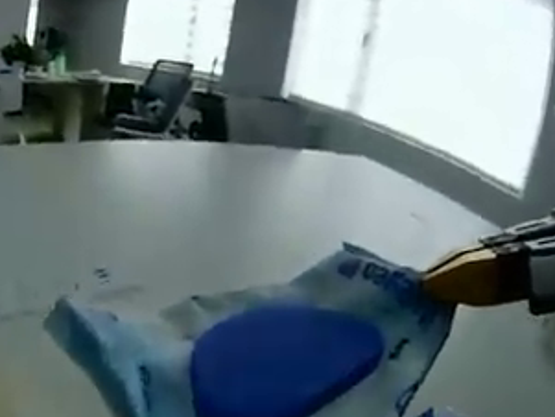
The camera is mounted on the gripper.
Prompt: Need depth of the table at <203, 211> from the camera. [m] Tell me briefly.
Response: The scene depth at the table at <203, 211> is 0.56 meters.

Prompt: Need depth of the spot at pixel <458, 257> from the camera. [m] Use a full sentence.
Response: The scene depth at the spot at pixel <458, 257> is 0.20 meters.

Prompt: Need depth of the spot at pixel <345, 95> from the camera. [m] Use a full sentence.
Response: The scene depth at the spot at pixel <345, 95> is 2.55 meters.

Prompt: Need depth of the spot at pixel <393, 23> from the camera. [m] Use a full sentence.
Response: The scene depth at the spot at pixel <393, 23> is 2.23 meters.

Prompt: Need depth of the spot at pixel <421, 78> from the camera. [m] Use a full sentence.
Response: The scene depth at the spot at pixel <421, 78> is 2.19 meters.

